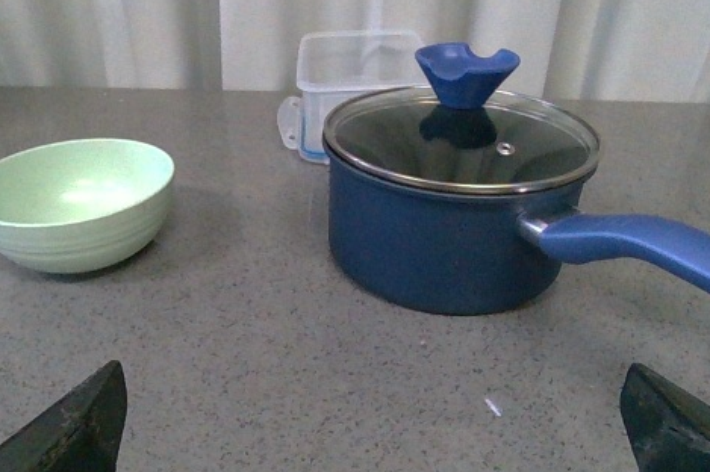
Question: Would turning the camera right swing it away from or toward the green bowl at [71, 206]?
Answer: Away from.

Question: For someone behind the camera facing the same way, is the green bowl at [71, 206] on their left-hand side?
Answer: Yes.

